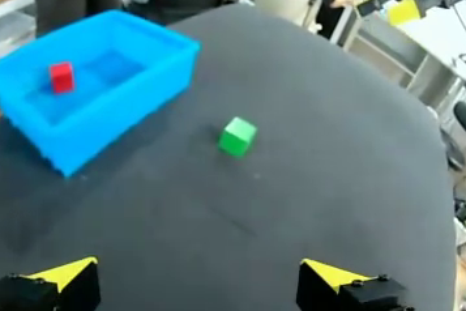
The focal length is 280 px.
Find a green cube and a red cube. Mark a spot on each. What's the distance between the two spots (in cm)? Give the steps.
Green cube: pixel (238, 136), depth ≈ 30.3 cm
Red cube: pixel (63, 77), depth ≈ 31.4 cm
Gap across the image ≈ 23.3 cm
Depth gap = 31.4 − 30.3 = 1.1 cm
Distance = √(gap across the image² + depth gap²) = √(23.3² + 1.1²) = 23.3 cm
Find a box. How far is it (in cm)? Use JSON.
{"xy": [102, 122], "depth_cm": 26.0}
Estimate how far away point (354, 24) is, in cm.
202.0
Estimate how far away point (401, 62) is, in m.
2.050
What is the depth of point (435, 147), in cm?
47.8
